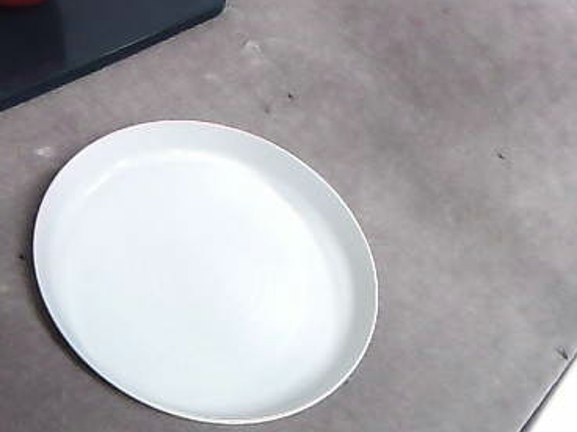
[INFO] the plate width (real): 188 millimetres
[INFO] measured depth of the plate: 394 millimetres
